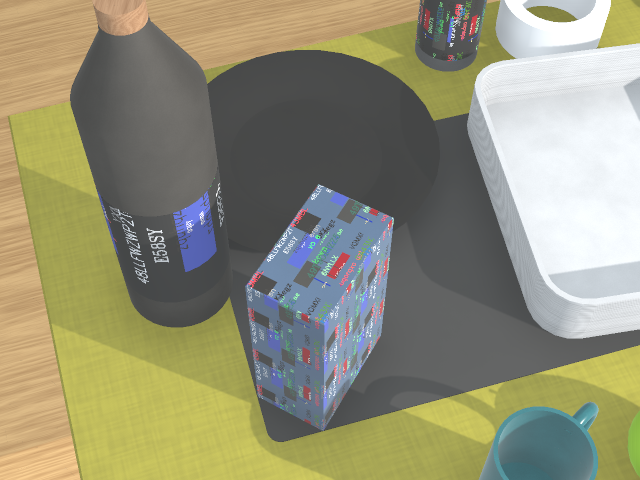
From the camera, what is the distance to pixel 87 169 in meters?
0.890

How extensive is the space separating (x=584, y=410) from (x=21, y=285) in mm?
1444

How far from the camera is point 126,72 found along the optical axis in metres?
0.583

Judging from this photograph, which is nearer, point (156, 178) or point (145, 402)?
point (156, 178)

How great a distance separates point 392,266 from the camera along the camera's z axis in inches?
32.66

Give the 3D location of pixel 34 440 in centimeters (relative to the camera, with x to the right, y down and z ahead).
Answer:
(-50.1, 35.2, 171.4)

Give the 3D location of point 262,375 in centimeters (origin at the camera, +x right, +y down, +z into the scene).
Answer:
(-4.3, 10.0, 72.3)

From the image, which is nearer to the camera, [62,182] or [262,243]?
[262,243]

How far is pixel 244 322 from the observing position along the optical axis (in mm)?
799

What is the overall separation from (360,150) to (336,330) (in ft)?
0.954

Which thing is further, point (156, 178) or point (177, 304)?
point (177, 304)

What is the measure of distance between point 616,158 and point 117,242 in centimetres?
46.1

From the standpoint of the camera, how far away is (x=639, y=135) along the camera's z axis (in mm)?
908

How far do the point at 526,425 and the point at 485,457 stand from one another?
0.245 feet

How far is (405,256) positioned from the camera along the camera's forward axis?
835mm

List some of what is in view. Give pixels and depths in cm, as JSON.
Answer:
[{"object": "mug", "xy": [544, 446], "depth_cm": 69.6}, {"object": "box", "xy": [319, 304], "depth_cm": 61.7}]

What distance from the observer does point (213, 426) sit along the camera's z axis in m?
0.749

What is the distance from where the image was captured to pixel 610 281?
2.684 ft
